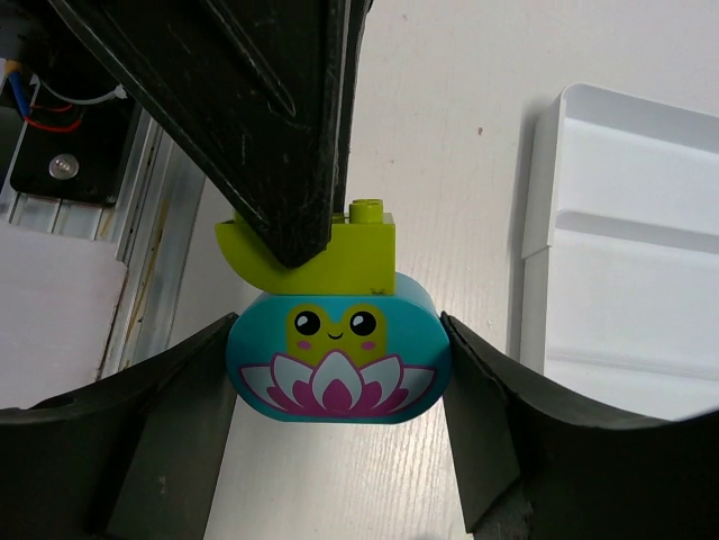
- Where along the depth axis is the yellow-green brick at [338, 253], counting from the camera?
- About 0.115 m.
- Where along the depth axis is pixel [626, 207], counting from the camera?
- About 0.357 m.
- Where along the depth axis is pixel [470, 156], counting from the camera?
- About 0.355 m.
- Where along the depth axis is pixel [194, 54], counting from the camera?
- About 0.094 m.
